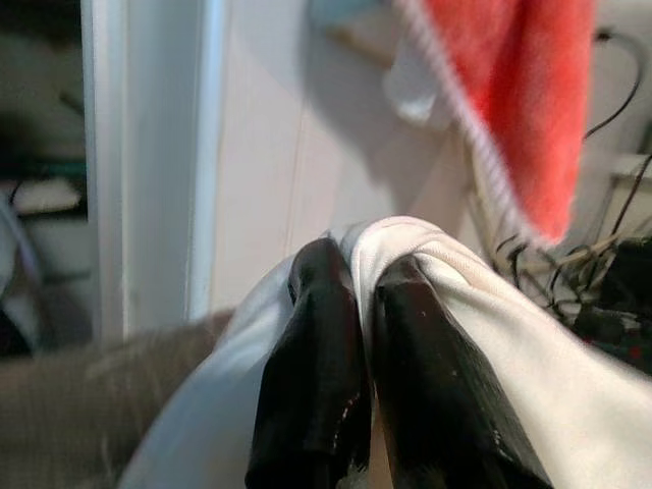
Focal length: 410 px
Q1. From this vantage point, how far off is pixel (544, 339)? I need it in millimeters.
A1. I'd say 87 mm.

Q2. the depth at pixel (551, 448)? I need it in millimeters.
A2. Maybe 80 mm.

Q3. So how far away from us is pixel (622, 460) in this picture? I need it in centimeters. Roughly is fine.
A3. The camera is 8 cm from pixel (622, 460).

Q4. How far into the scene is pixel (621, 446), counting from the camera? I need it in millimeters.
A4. Estimated at 84 mm.

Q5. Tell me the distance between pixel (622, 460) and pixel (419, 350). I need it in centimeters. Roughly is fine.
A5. That's roughly 6 cm.

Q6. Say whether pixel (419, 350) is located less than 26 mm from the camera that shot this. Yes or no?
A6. No.

